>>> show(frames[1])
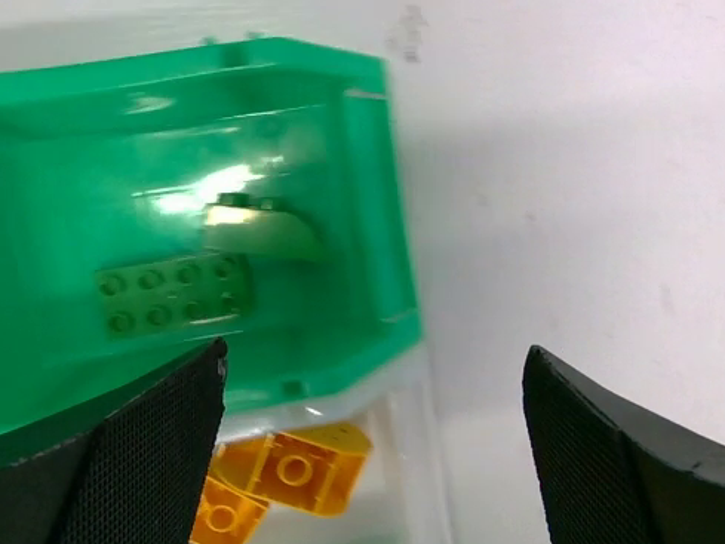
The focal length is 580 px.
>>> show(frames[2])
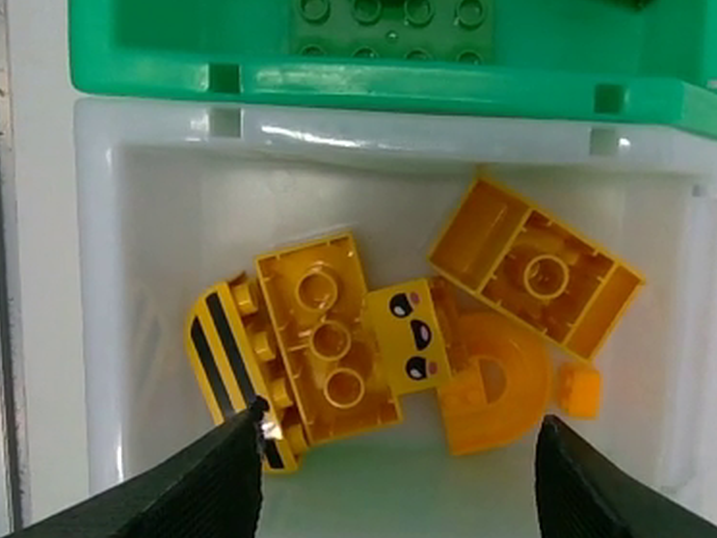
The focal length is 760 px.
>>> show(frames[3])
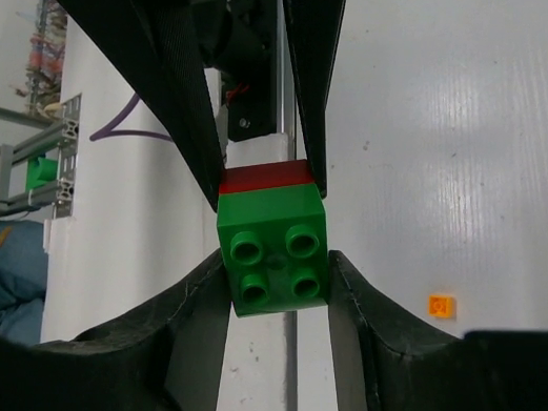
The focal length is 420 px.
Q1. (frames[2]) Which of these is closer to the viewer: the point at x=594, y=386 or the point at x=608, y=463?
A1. point at x=608, y=463

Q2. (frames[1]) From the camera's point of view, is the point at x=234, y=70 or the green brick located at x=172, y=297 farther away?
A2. green brick located at x=172, y=297

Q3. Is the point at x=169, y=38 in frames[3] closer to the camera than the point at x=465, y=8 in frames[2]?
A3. Yes.

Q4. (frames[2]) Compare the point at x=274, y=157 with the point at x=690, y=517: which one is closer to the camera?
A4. point at x=690, y=517

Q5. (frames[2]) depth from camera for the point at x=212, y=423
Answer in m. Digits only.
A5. 0.245

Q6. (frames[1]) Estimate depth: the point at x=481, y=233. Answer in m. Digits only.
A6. 0.283

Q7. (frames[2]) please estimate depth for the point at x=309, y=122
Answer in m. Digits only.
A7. 0.180

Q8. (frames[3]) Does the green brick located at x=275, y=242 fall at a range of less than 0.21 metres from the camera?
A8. Yes.

